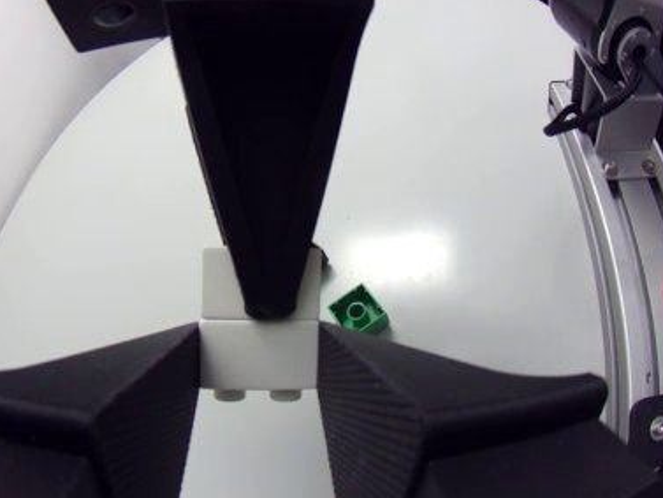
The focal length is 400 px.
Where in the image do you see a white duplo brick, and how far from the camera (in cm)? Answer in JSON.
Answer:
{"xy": [259, 366], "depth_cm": 10.2}

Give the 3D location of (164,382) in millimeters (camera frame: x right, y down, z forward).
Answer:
(-29, 25, 65)

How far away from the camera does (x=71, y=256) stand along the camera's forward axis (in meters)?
0.442

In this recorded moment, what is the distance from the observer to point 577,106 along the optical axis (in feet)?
0.855

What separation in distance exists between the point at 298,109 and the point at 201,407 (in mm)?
275

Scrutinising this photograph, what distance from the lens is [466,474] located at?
40 millimetres

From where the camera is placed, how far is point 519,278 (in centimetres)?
27.1

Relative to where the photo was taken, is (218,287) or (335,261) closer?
(218,287)

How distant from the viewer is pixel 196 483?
0.836 ft

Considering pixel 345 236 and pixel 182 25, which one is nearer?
pixel 182 25

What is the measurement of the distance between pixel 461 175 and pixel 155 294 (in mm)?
307

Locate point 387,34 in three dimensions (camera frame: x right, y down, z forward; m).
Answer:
(0.085, -0.280, 0.474)

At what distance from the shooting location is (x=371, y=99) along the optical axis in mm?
414

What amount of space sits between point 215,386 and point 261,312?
0.083ft

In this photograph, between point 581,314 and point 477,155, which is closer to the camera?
point 581,314

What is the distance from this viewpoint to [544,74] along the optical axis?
0.360 m

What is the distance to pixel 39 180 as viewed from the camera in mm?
596

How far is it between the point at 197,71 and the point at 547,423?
0.284ft
